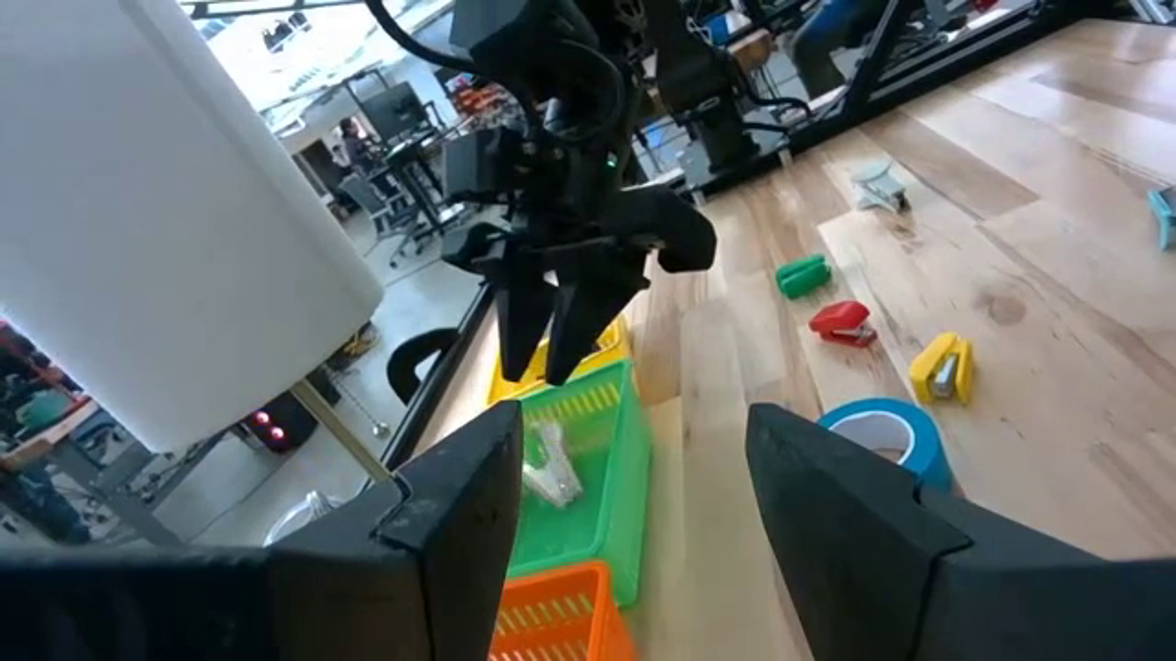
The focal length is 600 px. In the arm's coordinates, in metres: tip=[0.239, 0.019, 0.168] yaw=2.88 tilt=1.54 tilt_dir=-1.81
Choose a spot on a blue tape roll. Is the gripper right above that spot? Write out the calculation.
Blue tape roll: pixel (884, 423)
Going straight down, the gripper lands: below the picture
Gap right in the picture ≈ 0.072 m
Gap up in the picture ≈ 0.154 m
Picture right, in the arm's axes = (cos(yaw), sin(yaw)) = (cos(2.88), sin(2.88)) = (-0.966, 0.259)
Picture up, in the arm's axes = (-sin(yaw), cos(yaw)) = (-0.259, -0.966)
Move = gap right × picture right + gap up × picture up = 0.072 × (-0.966, 0.259) + 0.154 × (-0.259, -0.966) = (-0.109, -0.130) m
Goal = tip + move = (0.239, 0.019) + (-0.109, -0.130) = (0.130, -0.111) m
Distance to move = √((-0.109)² + (-0.130)²) = 0.170 m
Lined up (within 0.02 m)? 0.170 ≥ 0.02, so no
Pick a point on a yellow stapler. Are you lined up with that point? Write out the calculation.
Yellow stapler: pixel (941, 366)
Going straight down, the gripper lands: below the picture
Gap right in the picture ≈ 0.115 m
Gap up in the picture ≈ 0.183 m
Picture right, in the arm's axes = (cos(yaw), sin(yaw)) = (cos(2.88), sin(2.88)) = (-0.966, 0.259)
Picture up, in the arm's axes = (-sin(yaw), cos(yaw)) = (-0.259, -0.966)
Move = gap right × picture right + gap up × picture up = 0.115 × (-0.966, 0.259) + 0.183 × (-0.259, -0.966) = (-0.158, -0.147) m
Goal = tip + move = (0.239, 0.019) + (-0.158, -0.147) = (0.081, -0.128) m
Distance to move = √((-0.158)² + (-0.147)²) = 0.216 m
Lined up (within 0.02 m)? 0.216 ≥ 0.02, so no
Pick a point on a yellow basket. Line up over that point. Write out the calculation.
Yellow basket: pixel (614, 351)
Going straight down, the gripper lands: below the picture
Gap right in the picture ≈ -0.050 m
Gap up in the picture ≈ 0.296 m
Picture right, in the arm's axes = (cos(yaw), sin(yaw)) = (cos(2.88), sin(2.88)) = (-0.966, 0.259)
Picture up, in the arm's axes = (-sin(yaw), cos(yaw)) = (-0.259, -0.966)
Move = gap right × picture right + gap up × picture up = -0.050 × (-0.966, 0.259) + 0.296 × (-0.259, -0.966) = (-0.028, -0.299) m
Goal = tip + move = (0.239, 0.019) + (-0.028, -0.299) = (0.211, -0.280) m
Distance to move = √((-0.028)² + (-0.299)²) = 0.300 m
Already lined up (within 0.02 m)? 0.300 ≥ 0.02, so no
